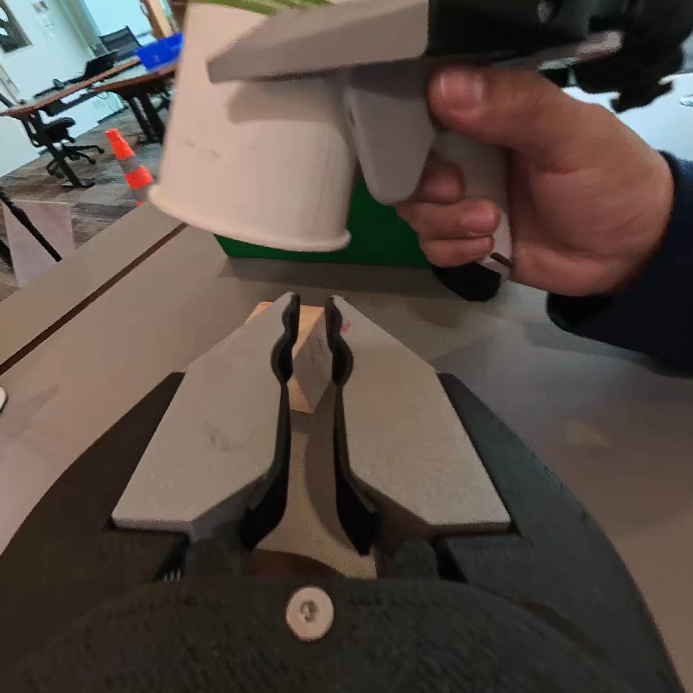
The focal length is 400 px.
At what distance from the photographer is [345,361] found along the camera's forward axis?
0.10m

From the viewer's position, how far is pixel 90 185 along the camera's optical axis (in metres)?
3.69

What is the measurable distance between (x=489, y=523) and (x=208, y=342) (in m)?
0.31

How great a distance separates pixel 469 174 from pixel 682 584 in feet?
0.60

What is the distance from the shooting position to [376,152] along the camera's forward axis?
0.448ft

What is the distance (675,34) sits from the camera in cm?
16.2

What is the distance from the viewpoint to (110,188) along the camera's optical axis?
347.6 cm

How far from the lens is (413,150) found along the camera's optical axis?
14.3 centimetres

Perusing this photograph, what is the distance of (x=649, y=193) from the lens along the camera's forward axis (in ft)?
0.54

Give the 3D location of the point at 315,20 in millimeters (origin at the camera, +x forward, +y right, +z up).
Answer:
(109, -9, 92)

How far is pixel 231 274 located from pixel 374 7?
1.071ft

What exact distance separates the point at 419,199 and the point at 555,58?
2.63 inches

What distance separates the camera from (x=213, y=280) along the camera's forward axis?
0.41 meters

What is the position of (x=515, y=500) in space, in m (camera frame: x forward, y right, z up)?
(0.071, 0.028, -0.026)

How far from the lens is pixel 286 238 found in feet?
0.47

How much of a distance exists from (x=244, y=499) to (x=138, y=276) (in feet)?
1.53

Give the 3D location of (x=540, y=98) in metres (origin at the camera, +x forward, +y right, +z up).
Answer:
(0.136, 0.063, 0.083)
